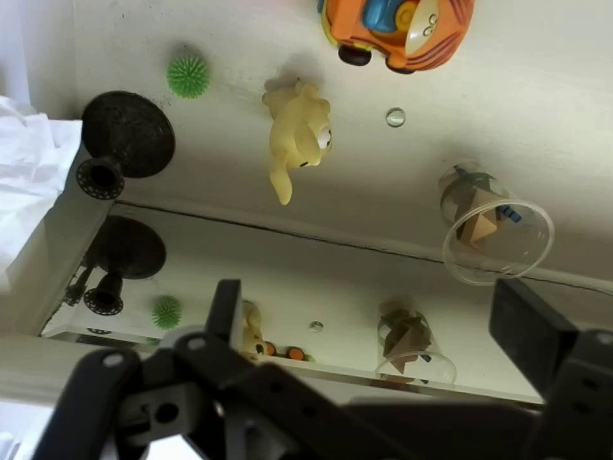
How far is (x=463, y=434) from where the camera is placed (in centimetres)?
8.9

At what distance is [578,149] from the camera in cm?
49.7

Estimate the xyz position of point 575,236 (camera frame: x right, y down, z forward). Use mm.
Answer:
(312, 8, 564)

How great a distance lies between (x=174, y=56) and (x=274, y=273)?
0.934 feet

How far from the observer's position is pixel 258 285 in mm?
605

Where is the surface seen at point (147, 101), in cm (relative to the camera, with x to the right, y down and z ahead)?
(-15.7, -12.6, 45.3)

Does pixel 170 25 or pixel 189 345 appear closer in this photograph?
pixel 189 345

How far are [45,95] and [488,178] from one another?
402 millimetres

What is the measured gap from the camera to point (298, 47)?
0.428 m

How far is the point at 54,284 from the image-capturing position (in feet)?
1.275

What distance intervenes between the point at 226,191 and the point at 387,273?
0.228 meters

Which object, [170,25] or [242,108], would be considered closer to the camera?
[170,25]

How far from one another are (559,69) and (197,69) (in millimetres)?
332

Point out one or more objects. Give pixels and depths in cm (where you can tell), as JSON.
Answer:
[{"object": "green spiky ball", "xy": [189, 77], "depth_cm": 41.5}, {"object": "clear bead", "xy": [396, 118]}, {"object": "clear bowl", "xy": [512, 249]}, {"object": "dark candlestick", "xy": [130, 131], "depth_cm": 46.3}]

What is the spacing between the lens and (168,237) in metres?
0.557

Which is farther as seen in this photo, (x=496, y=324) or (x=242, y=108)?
(x=242, y=108)

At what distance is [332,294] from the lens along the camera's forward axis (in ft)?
2.027

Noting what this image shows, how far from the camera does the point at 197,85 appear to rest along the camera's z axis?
42.2 cm
